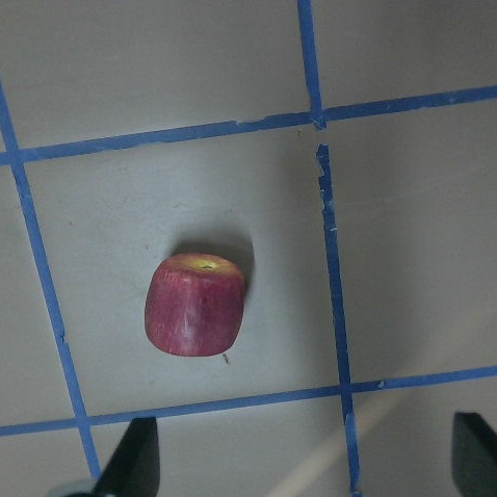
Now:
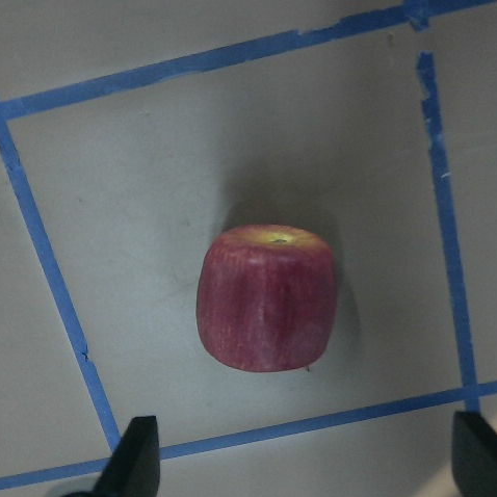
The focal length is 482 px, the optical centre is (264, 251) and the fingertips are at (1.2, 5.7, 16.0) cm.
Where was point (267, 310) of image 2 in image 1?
[190, 313]
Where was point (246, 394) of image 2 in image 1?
[180, 377]
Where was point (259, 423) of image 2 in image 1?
[188, 400]
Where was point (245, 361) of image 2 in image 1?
[172, 347]
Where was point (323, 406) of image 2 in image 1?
[236, 390]
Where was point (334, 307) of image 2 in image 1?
[239, 316]
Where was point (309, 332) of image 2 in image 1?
[218, 331]
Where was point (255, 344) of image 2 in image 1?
[179, 336]
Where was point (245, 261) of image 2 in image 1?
[178, 279]
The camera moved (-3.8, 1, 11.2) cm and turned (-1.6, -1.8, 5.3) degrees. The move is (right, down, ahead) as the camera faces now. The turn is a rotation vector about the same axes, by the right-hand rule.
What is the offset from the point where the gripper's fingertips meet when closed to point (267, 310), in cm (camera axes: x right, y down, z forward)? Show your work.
In image 1: (190, 313)
Lens distortion: small
Corrected for the turn = (190, 313) rotated by (1.6, 1.8, -5.3) degrees = (211, 305)
Shift in x = 211 − 267 = -56 px
Pixels from centre = 211 − 264 = -53 px
Depth = (focal length × move right − pixels from centre × move ahead) / shift = (482 × (-3.8) − (-53) × 11.2) / (-56) = (-1831.6 − (-593.6)) / (-56) = -1238 / (-56) = 22.1 cm
Right of the camera = (x − centre x) × depth / focal length = (267 − 264) × 22.1 / 482 = 0.1 cm
Down from the camera = (y − centre y) × depth / focal length = (310 − 251) × 22.1 / 482 = 2.7 cm
From the fingertips = (right, down, depth) − fingertips = (0.1, 2.7, 22.1) − (1.2, 5.7, 16.0) = (-1.1, -3.0, 6.1) cm
Between the fingers? no
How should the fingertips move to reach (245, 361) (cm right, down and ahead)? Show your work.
In image 1: (172, 347)
Lens distortion: small
Corrected for the turn = (172, 347) rotated by (1.6, 1.8, -5.3) degrees = (197, 340)
Shift in x = 197 − 245 = -48 px
Pixels from centre = 197 − 264 = -67 px
Depth = (focal length × move right − pixels from centre × move ahead) / shift = (482 × (-3.8) − (-67) × 11.2) / (-48) = (-1831.6 − (-750.4)) / (-48) = -1081.2 / (-48) = 22.5 cm
Right of the camera = (x − centre x) × depth / focal length = (245 − 264) × 22.5 / 482 = -0.9 cm
Down from the camera = (y − centre y) × depth / focal length = (361 − 251) × 22.5 / 482 = 5.1 cm
From the fingertips = (right, down, depth) − fingertips = (-0.9, 5.1, 22.5) − (1.2, 5.7, 16.0) = (-2.1, -0.6, 6.5) cm
Between the fingers? no
